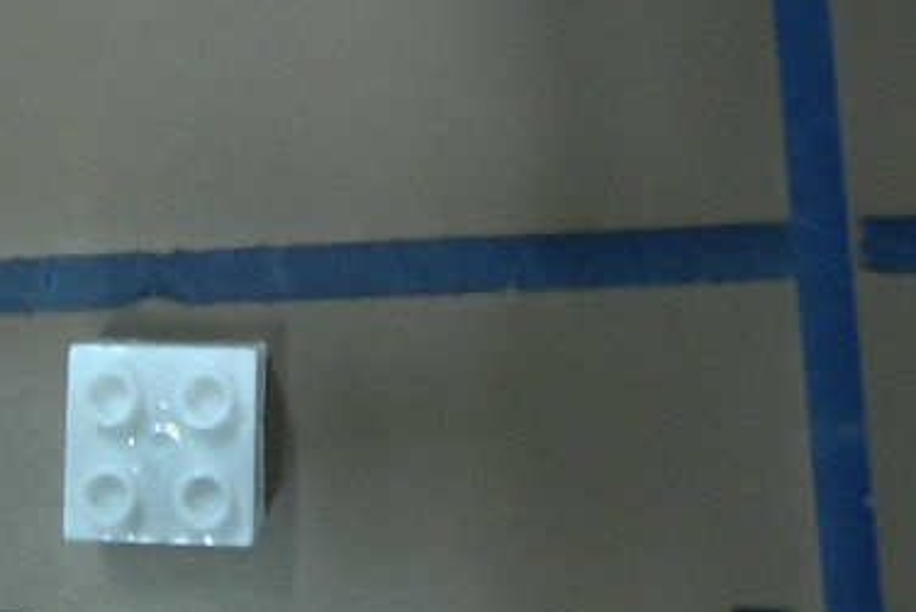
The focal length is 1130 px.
**Does a 2 cm opening suffice to grasp the white block across its width? (Y/N)**
N.

